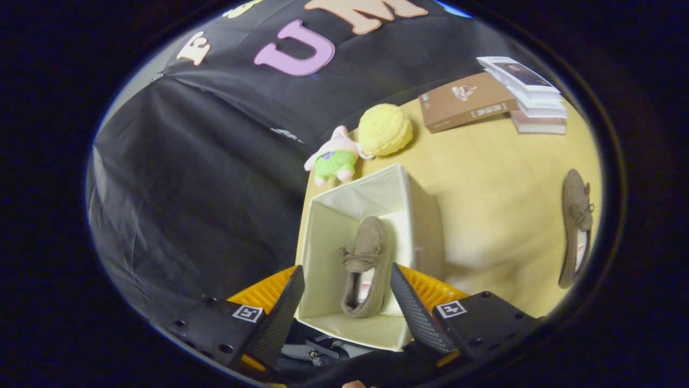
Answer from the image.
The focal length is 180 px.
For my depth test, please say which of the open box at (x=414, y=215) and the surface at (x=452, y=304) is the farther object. the open box at (x=414, y=215)
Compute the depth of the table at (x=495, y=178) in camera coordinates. ~25.2cm
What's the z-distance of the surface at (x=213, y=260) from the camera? ~45.0cm
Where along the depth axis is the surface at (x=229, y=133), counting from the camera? ~61.6cm
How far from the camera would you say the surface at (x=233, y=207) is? ~59.0cm
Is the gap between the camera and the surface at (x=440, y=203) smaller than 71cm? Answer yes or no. yes
